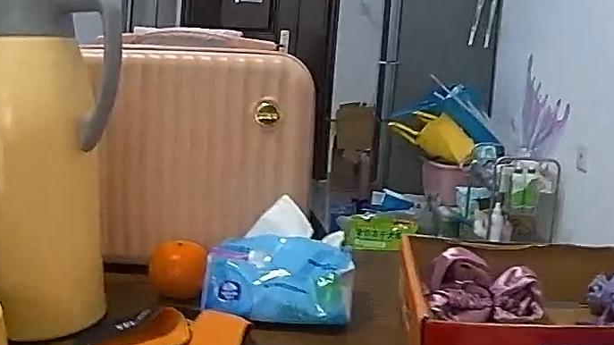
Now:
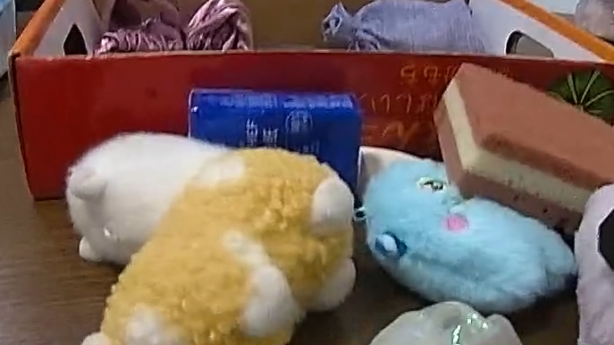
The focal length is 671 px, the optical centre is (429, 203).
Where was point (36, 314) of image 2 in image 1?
out of view
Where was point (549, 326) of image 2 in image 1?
out of view
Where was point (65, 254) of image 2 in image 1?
out of view
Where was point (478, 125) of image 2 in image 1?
out of view
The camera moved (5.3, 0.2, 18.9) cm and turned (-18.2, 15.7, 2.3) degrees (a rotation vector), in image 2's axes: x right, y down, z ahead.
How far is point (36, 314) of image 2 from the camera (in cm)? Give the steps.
Same point in image 1: out of view, so can't triangulate
Depth by eye ≈ 21.4 cm
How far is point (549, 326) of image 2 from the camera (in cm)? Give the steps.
Same point in image 1: out of view, so can't triangulate
Depth by eye ≈ 25.7 cm
